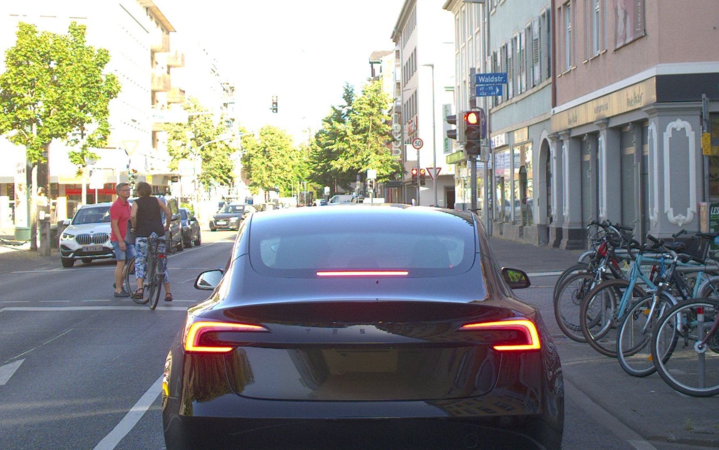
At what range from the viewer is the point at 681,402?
1001cm

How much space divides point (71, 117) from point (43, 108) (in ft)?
3.01

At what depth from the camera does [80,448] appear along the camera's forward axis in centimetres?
843

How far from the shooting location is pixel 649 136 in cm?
3008

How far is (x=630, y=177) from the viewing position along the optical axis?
32.3m

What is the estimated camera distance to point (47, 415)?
9686 mm

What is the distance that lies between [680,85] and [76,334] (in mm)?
15446

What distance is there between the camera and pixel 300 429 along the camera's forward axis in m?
5.74

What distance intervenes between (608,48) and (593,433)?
2636 centimetres

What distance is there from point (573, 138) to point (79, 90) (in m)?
16.1

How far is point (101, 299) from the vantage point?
68.2 ft

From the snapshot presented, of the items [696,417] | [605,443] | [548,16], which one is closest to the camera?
[605,443]

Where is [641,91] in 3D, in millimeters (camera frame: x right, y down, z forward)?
(6052, -2848, 29679)

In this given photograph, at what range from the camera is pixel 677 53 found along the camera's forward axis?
27.2m

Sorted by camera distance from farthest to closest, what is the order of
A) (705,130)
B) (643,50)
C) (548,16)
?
1. (548,16)
2. (643,50)
3. (705,130)

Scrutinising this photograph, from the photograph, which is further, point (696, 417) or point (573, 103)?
point (573, 103)

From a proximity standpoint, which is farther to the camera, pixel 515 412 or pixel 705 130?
pixel 705 130

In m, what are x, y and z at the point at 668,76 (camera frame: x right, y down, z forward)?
(6.11, -2.92, 27.31)

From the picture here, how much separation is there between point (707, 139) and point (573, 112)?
1129 cm

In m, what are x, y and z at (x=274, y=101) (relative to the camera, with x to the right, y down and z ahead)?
(-3.94, -5.73, 64.46)

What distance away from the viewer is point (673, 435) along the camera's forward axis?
8.68m

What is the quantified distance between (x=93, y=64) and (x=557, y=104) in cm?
1499

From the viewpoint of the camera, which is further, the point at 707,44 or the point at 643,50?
the point at 643,50
